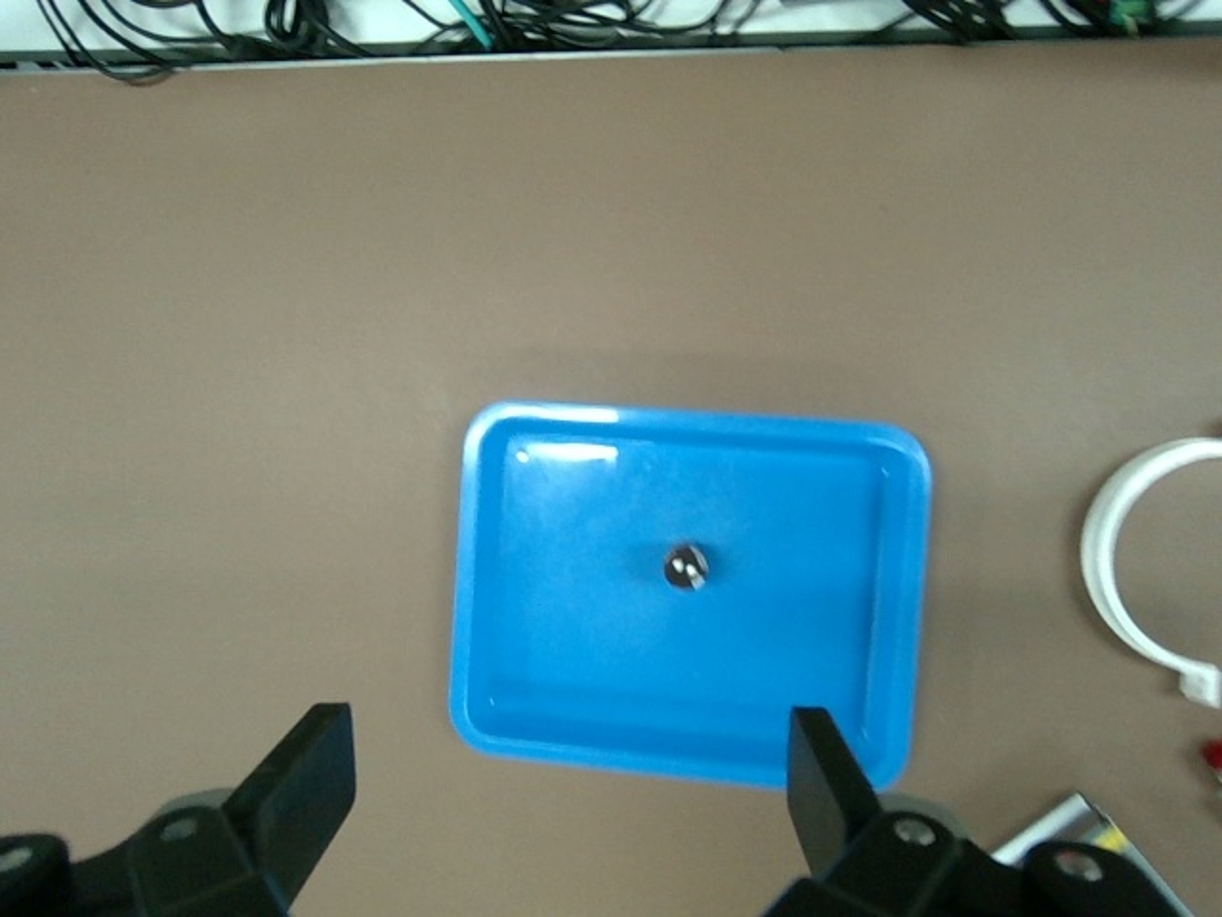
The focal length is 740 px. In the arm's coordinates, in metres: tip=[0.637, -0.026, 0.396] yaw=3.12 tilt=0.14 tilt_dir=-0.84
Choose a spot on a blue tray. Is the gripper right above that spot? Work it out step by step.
Blue tray: pixel (592, 660)
Spot straight below the gripper: (657, 556)
Gap right in the picture ≈ -0.051 m
Gap up in the picture ≈ -0.079 m
Picture right, in the arm's axes = (cos(yaw), sin(yaw)) = (cos(3.12), sin(3.12)) = (-1.000, 0.022)
Picture up, in the arm's axes = (-sin(yaw), cos(yaw)) = (-0.022, -1.000)
Move = gap right · picture right + gap up · picture up = -0.051 · (-1.000, 0.022) + (-0.079) · (-0.022, -1.000) = (0.053, 0.078) m
New position = tip + move = (0.637, -0.026) + (0.053, 0.078) = (0.690, 0.052) m
Length of the move = √(0.053² + 0.078²) = 0.094 m
Lined up (within 0.02 m)? 0.094 ≥ 0.02, so no
